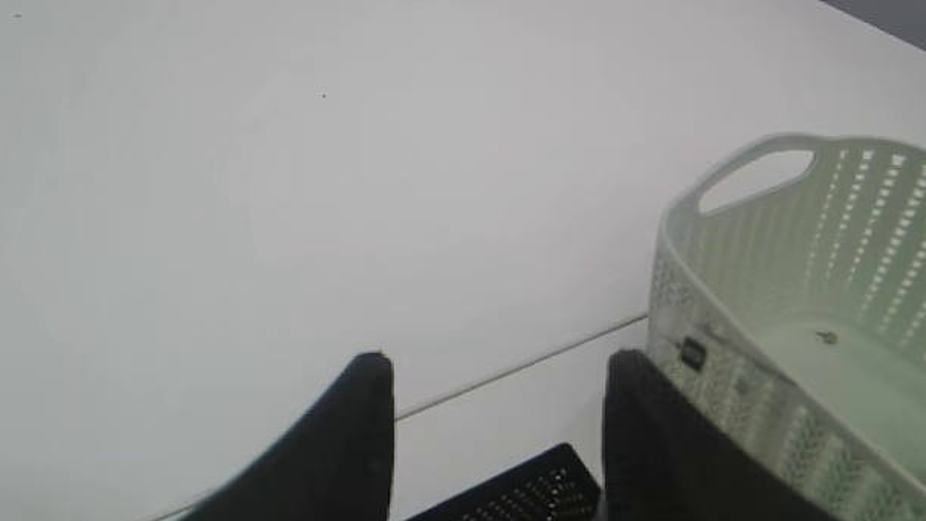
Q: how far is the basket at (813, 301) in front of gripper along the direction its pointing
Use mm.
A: 216
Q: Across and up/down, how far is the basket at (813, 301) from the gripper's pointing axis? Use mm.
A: right: 150 and down: 96
